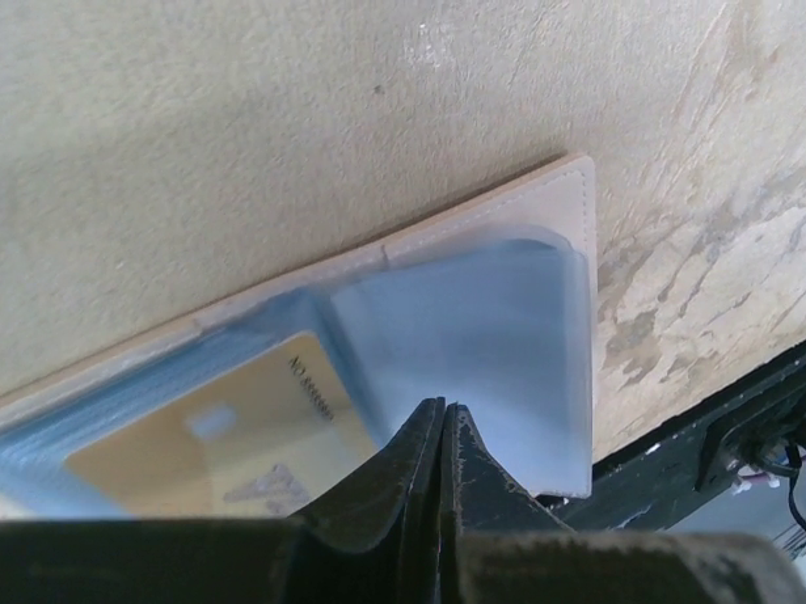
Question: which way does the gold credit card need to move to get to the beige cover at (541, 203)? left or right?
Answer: right

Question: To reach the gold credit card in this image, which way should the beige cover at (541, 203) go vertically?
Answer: down

